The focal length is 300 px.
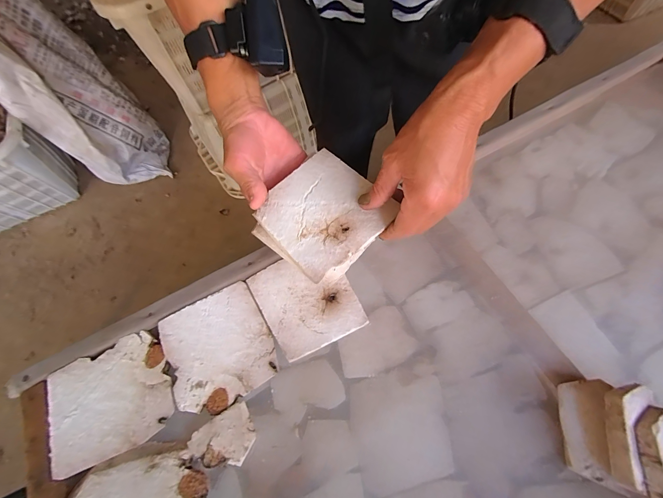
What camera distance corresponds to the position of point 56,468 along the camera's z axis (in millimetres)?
280

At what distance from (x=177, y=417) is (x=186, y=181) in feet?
3.00

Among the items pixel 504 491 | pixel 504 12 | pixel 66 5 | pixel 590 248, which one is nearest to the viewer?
pixel 504 12

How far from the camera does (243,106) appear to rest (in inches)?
11.86

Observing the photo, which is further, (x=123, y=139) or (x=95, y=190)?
(x=95, y=190)

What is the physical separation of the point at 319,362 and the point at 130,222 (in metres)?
0.95

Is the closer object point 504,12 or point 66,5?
point 504,12

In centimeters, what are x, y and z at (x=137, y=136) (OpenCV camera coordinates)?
(-65.9, -38.0, 102.0)

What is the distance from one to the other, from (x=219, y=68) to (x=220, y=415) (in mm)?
334

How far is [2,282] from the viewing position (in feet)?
3.07

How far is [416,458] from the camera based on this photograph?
13.01 inches

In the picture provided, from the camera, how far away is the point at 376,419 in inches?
13.58

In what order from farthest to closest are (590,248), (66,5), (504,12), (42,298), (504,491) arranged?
1. (66,5)
2. (42,298)
3. (590,248)
4. (504,491)
5. (504,12)

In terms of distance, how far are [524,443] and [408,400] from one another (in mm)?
121

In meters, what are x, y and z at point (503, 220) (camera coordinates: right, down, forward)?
(0.246, -0.041, 0.428)

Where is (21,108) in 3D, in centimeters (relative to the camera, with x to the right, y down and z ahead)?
(-84.1, -38.0, 81.7)

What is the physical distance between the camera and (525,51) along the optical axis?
0.675ft

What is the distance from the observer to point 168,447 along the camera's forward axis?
297mm

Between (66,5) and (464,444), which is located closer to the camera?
(464,444)

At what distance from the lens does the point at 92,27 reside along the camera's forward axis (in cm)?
141.2

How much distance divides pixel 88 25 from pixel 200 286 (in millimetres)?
1832

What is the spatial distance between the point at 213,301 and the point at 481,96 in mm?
318

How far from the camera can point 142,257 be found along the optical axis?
96.3 centimetres
